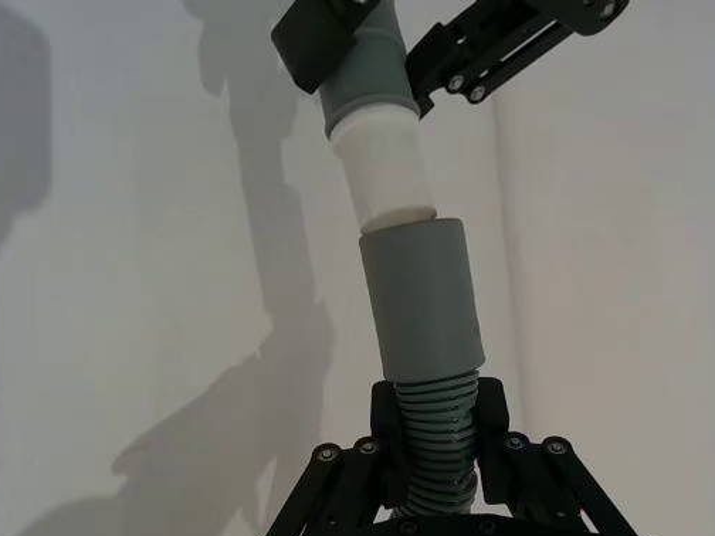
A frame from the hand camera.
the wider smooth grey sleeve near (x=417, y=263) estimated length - 4 cm
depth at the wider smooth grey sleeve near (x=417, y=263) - 15 cm
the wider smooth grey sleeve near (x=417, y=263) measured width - 3 cm
